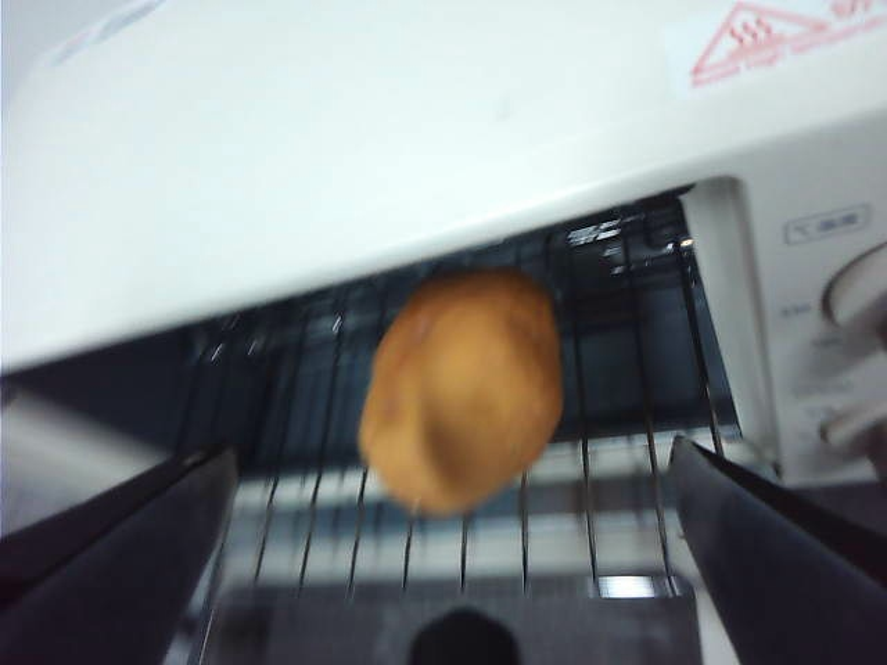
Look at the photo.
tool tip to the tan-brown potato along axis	50 millimetres
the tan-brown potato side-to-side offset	3 millimetres to the right
